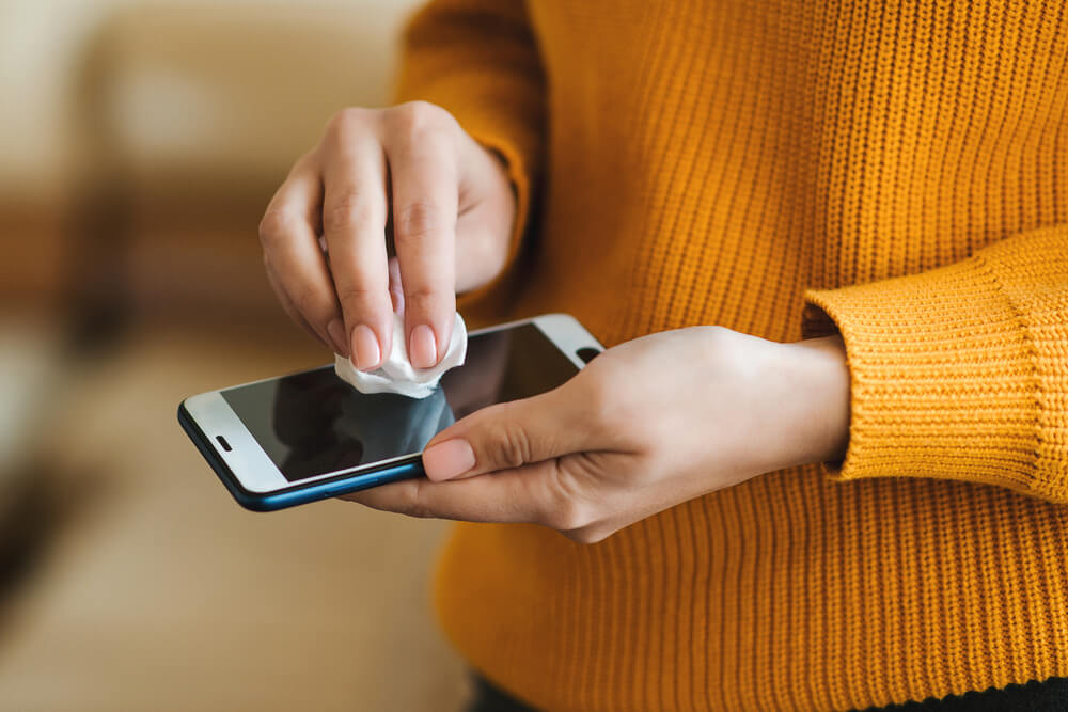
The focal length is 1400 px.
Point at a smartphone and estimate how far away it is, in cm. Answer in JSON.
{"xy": [361, 426], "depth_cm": 45.8}
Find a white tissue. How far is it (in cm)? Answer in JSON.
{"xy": [403, 367], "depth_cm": 44.0}
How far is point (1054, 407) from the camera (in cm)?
40.7
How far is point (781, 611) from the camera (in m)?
0.484
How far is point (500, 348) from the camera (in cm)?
49.7
